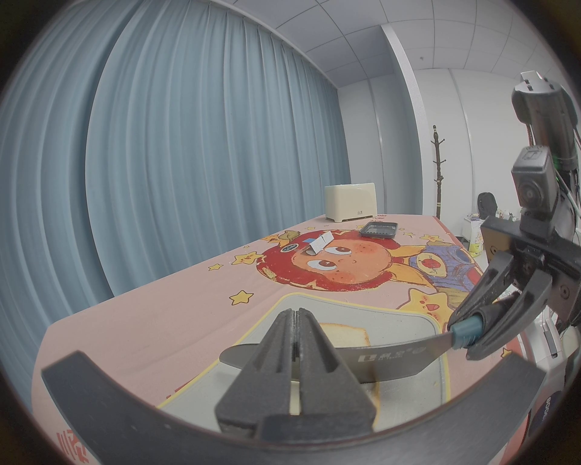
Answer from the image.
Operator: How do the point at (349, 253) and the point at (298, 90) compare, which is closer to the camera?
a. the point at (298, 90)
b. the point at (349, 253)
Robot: b
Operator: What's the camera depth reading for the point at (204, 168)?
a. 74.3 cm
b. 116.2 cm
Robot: a
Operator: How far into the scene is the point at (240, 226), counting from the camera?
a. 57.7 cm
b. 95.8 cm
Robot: b
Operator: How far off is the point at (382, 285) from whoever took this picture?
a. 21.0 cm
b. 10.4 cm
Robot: a
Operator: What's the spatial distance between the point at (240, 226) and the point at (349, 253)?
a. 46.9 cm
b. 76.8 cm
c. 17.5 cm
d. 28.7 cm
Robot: b
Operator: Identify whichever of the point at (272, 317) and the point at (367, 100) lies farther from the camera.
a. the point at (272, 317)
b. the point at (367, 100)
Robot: b
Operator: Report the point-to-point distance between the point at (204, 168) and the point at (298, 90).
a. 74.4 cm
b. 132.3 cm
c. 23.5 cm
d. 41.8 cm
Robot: b
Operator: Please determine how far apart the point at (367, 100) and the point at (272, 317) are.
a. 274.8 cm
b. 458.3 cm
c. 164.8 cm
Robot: a
